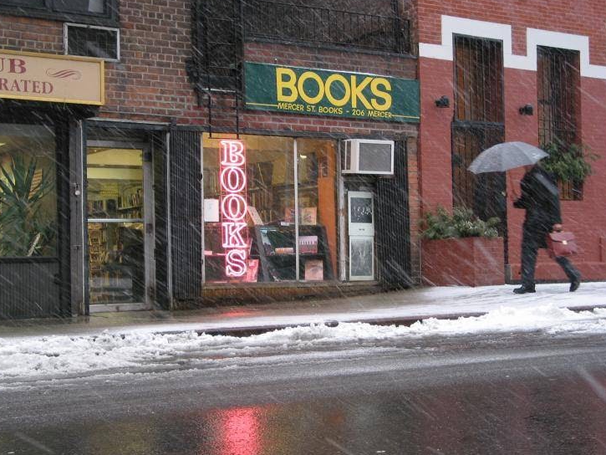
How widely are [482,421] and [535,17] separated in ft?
46.0

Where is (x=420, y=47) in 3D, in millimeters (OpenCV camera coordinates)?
(2114, -3255, 16630)

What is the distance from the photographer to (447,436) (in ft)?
16.9

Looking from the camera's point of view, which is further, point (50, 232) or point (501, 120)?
point (501, 120)

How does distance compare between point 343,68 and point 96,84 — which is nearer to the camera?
point 96,84

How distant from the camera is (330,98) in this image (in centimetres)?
1564

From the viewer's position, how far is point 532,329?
10602 millimetres

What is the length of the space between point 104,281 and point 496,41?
28.7ft

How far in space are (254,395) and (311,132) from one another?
935 cm

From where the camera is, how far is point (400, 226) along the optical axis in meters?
16.4

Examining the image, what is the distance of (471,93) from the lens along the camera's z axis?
17.8 m

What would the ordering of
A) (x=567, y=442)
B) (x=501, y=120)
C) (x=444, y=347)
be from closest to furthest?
(x=567, y=442) → (x=444, y=347) → (x=501, y=120)

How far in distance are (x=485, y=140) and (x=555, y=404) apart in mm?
12111

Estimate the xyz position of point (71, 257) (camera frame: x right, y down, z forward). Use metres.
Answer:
(-3.38, 0.43, 13.41)

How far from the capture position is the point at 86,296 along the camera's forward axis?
13.4 metres

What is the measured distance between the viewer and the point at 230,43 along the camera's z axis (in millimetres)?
14545

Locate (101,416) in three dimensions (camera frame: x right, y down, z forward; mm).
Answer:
(-1302, 1218, 5930)

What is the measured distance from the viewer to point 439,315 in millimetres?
11823

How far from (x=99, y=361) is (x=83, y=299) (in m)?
5.28

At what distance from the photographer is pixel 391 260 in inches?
642

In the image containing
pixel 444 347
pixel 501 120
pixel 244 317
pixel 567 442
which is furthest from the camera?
pixel 501 120

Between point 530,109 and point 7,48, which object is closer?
point 7,48

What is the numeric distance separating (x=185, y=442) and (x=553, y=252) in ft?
32.6
